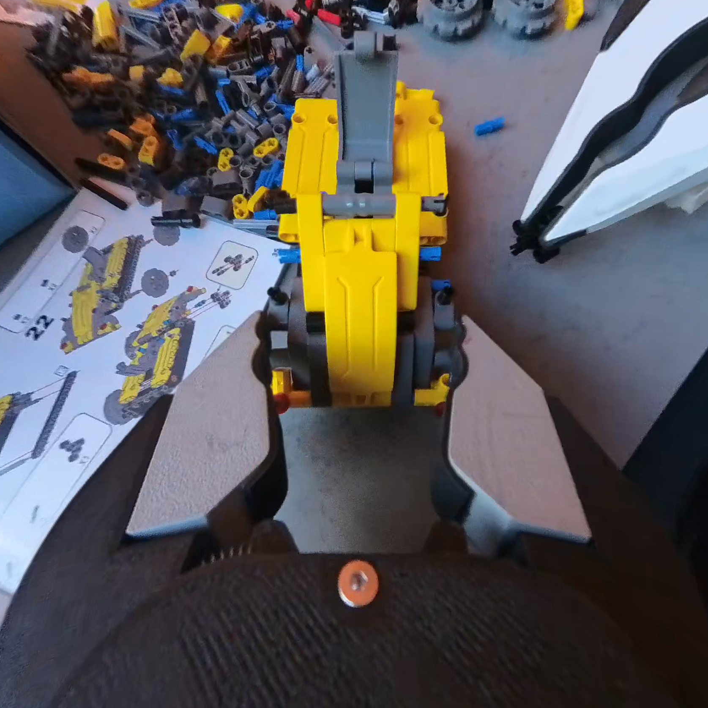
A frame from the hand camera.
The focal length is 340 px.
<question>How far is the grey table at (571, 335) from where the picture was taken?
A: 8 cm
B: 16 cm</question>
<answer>B</answer>
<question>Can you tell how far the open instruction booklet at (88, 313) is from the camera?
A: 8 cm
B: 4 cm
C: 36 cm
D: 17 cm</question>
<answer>D</answer>
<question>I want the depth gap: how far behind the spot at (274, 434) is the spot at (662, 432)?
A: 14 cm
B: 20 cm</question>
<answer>A</answer>
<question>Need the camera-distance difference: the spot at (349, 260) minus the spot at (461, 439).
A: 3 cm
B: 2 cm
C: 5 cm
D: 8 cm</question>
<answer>A</answer>
